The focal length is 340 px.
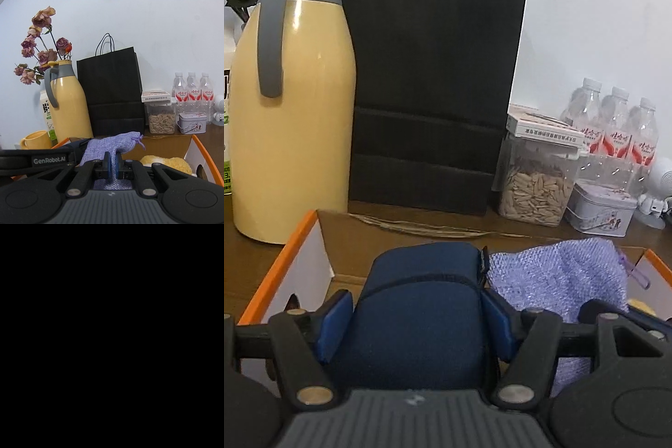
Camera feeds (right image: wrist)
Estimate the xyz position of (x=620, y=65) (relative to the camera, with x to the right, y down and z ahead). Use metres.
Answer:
(0.320, -0.280, 0.518)

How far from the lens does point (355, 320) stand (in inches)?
5.12

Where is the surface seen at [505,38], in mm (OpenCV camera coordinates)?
(77, -232, 384)

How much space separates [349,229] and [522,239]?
15.0 cm

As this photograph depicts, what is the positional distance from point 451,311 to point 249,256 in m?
0.268

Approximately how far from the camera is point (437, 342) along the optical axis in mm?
116

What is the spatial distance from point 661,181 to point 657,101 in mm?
156

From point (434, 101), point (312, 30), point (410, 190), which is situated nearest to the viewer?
point (312, 30)

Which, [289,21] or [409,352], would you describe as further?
[289,21]

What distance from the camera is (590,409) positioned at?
0.055 meters

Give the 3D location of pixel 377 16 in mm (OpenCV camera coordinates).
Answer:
(-86, -266, 376)

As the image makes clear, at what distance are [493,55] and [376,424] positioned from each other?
42.9cm

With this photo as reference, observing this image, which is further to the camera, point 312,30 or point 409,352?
point 312,30

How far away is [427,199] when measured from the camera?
1.563ft

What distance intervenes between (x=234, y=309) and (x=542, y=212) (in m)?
0.411

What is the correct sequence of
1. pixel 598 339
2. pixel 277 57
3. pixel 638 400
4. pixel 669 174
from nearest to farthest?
pixel 638 400
pixel 598 339
pixel 277 57
pixel 669 174

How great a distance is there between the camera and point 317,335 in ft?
0.324

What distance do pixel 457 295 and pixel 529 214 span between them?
0.372 meters

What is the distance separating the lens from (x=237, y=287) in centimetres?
26.3

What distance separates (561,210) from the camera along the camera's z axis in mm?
490

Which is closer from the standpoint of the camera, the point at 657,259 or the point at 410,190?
the point at 657,259

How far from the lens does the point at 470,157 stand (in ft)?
1.493

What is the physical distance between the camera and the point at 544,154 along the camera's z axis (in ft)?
1.467
